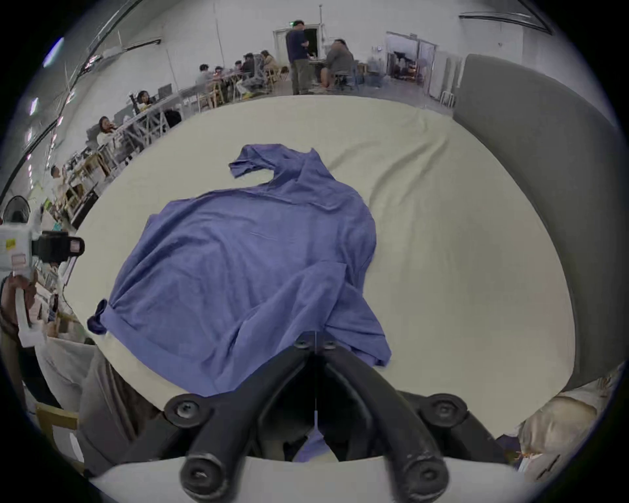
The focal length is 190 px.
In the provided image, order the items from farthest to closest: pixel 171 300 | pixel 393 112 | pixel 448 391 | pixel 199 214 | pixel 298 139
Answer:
pixel 393 112
pixel 298 139
pixel 199 214
pixel 171 300
pixel 448 391

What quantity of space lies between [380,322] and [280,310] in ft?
0.404

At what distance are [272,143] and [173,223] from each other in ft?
1.118

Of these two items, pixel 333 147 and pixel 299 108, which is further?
pixel 299 108

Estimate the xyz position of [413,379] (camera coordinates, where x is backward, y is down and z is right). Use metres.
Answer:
(-0.162, 0.147, 0.114)

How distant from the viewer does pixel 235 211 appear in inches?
12.13

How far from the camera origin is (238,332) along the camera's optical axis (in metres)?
0.165

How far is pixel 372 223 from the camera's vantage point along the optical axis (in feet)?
0.921

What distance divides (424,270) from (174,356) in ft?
1.114

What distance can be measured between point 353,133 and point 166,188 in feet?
1.900

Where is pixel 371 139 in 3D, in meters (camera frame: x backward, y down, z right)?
(-0.462, -0.324, 0.167)

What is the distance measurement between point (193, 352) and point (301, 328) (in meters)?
0.154

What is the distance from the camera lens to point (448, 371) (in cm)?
15.8

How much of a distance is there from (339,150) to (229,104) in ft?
3.894

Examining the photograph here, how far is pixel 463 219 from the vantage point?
0.287 m

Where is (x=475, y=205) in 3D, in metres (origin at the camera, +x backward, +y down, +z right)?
(-0.308, -0.105, 0.363)

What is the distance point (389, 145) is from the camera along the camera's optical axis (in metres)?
0.443

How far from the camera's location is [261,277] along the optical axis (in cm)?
23.9

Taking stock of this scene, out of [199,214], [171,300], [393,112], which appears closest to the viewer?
[171,300]

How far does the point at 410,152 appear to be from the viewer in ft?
1.388

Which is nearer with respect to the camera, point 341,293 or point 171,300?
point 341,293

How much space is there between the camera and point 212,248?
26.9 centimetres

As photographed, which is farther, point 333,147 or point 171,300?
point 333,147
